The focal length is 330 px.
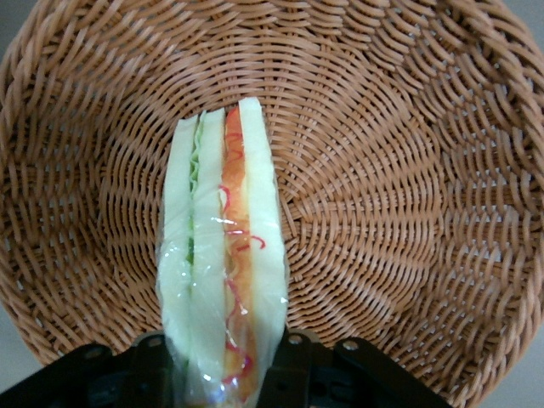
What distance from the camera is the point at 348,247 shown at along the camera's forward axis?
199mm

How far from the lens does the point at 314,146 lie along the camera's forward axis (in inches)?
7.58

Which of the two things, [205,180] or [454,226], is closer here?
[205,180]

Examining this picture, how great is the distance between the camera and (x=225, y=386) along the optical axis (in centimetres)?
10.7

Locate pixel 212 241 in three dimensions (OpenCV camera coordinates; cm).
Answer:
(-2.4, 1.3, 12.8)

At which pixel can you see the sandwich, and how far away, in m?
[222,255], 0.126 m

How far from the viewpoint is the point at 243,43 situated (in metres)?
0.185

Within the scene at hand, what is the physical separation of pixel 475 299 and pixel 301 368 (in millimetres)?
133

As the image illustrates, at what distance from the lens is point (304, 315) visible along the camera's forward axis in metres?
0.214

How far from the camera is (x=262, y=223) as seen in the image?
0.133m

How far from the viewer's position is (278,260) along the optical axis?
12.7 cm

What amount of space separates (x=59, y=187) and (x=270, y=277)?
14.5 centimetres

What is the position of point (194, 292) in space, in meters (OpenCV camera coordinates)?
(-0.029, 0.031, 0.119)

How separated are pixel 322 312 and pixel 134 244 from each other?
12.8 cm

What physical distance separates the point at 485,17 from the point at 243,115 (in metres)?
0.110

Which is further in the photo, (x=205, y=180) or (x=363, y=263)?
(x=363, y=263)

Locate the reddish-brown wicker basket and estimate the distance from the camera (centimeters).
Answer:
(382, 213), 19.5 centimeters

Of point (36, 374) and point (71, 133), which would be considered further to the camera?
point (71, 133)

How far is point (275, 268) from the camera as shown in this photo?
0.413 feet
